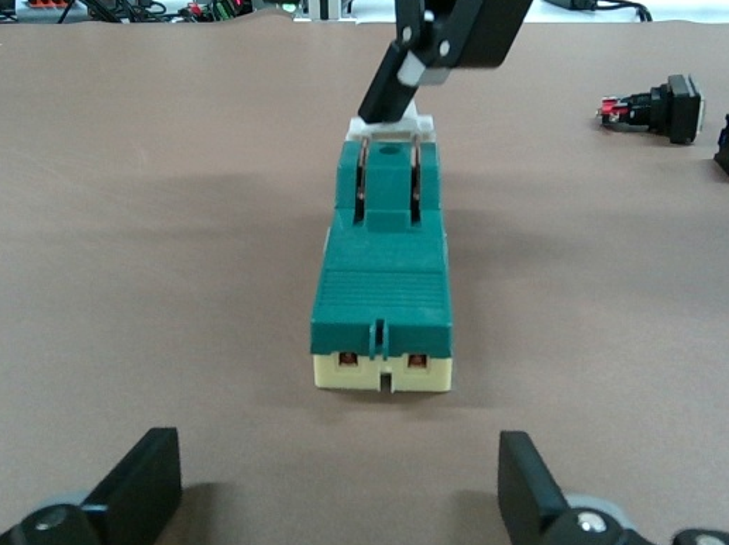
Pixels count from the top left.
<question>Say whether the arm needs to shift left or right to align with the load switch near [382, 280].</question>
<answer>Right, no doubt.</answer>
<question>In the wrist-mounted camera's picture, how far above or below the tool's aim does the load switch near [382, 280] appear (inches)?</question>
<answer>Nudge it 2.1 inches up.</answer>
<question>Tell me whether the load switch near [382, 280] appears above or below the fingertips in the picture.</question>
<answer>In the picture, the load switch near [382, 280] is above the fingertips.</answer>
